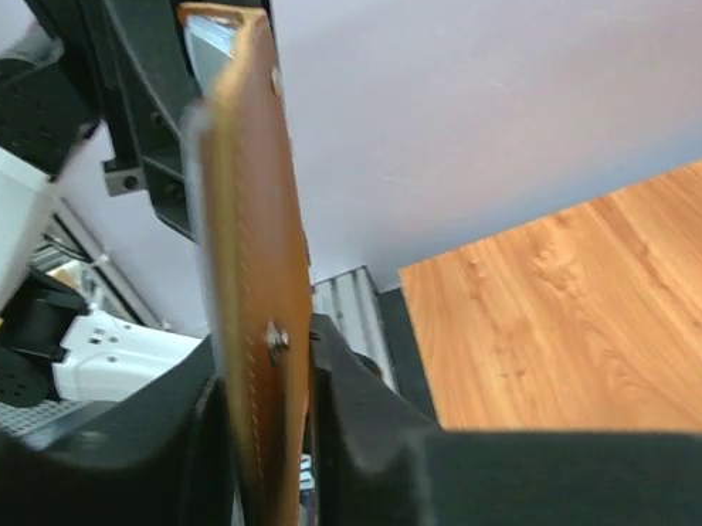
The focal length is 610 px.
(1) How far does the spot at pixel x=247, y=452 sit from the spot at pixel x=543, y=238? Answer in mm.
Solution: 689
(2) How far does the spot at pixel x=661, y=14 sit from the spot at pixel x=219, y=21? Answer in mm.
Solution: 638
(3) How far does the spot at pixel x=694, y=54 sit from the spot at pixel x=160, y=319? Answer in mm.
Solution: 720
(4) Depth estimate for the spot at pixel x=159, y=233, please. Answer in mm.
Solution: 740
